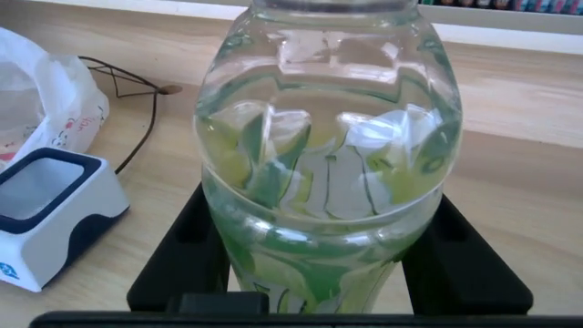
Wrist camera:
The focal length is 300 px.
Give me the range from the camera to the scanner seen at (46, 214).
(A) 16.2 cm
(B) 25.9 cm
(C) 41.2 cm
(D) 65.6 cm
B

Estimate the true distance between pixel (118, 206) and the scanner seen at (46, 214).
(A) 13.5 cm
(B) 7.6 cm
B

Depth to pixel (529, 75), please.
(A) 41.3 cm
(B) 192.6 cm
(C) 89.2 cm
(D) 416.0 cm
A

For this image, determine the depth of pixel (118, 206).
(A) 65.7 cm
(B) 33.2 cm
B

